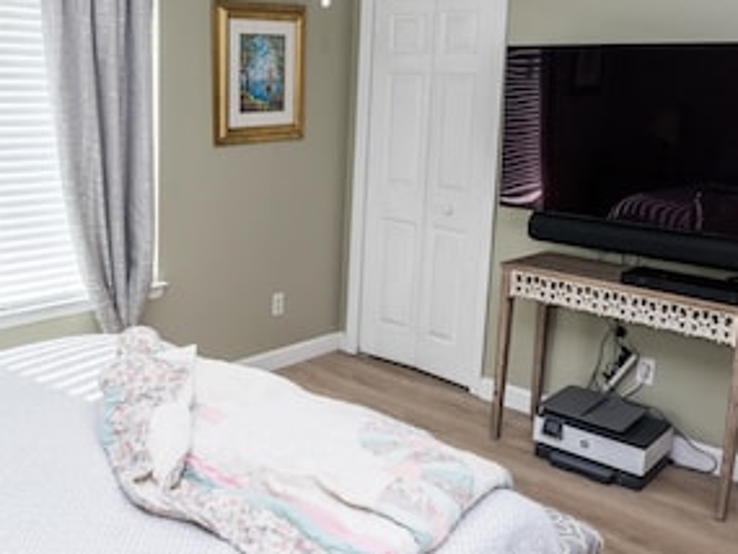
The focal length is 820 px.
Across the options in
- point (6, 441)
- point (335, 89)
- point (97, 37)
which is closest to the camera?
point (6, 441)

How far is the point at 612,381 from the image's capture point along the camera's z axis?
3768 millimetres

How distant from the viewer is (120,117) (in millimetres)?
3224

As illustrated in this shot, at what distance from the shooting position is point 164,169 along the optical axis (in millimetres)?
3563

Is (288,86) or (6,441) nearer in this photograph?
(6,441)

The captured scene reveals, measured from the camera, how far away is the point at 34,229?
10.5 ft

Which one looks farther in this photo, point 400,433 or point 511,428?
point 511,428

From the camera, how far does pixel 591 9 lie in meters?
3.63

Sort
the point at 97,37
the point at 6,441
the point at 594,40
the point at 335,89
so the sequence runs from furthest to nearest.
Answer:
1. the point at 335,89
2. the point at 594,40
3. the point at 97,37
4. the point at 6,441

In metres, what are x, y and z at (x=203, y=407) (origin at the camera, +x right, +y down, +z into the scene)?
(-0.43, 0.33, 2.09)

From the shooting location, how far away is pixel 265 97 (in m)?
3.95

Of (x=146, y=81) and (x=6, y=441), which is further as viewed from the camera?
(x=146, y=81)

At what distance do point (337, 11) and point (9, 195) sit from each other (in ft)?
6.73

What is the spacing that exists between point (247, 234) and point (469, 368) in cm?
132

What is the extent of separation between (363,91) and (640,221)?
1.67m

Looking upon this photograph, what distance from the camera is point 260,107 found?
393 cm

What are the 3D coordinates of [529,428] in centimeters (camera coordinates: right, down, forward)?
(71, 68, 394)

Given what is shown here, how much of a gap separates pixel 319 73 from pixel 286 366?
1.58 m

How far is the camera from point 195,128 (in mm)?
3656

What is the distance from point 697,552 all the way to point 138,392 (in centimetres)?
206

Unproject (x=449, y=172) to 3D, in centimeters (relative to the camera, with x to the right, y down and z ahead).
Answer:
(39, -53, 417)

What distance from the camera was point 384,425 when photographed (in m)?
2.12

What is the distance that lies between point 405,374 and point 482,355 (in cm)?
48
